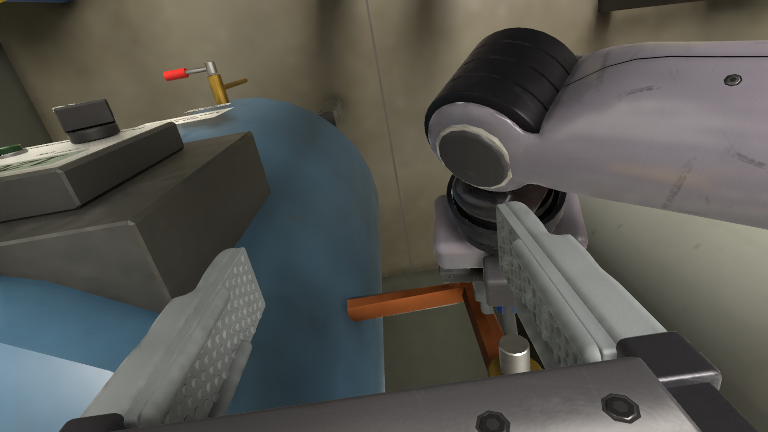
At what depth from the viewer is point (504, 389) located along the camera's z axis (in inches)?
2.38

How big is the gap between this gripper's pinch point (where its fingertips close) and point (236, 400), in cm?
16.2

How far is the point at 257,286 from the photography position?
6.10 inches

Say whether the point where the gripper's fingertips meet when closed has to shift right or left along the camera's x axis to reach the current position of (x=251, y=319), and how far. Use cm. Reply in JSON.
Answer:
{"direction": "left", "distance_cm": 4.5}

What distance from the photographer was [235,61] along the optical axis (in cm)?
121.4

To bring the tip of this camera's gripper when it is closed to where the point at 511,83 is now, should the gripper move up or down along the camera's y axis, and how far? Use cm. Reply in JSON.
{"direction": "up", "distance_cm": 7.0}

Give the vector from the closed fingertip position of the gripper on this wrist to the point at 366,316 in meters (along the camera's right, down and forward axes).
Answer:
(-0.016, 0.096, 0.283)

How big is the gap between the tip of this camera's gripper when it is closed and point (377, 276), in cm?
50.6

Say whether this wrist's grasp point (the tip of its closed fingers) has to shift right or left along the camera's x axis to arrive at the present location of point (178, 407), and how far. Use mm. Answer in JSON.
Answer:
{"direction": "left", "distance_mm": 46}

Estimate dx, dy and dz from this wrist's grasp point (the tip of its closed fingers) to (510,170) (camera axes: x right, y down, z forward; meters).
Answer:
(0.059, -0.036, 0.020)

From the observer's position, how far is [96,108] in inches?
13.78

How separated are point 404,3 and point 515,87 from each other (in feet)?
3.779

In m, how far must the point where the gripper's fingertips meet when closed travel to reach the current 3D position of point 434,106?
0.077

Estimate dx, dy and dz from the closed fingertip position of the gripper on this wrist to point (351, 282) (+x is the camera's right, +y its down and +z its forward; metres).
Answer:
(-0.037, 0.067, 0.339)

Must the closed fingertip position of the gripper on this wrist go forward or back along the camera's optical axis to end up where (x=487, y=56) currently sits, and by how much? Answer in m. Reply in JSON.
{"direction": "forward", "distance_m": 0.022}

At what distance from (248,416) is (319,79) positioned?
50.33 inches

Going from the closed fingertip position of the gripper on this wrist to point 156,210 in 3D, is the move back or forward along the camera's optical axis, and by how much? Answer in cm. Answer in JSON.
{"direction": "forward", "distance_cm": 10.4}

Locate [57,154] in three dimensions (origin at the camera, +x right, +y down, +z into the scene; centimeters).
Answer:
(-26.3, -5.0, 31.6)

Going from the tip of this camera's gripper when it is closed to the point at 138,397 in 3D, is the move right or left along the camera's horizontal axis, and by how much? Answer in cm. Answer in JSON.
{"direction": "left", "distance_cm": 5.1}

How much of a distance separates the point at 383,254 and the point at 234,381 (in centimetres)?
139.3
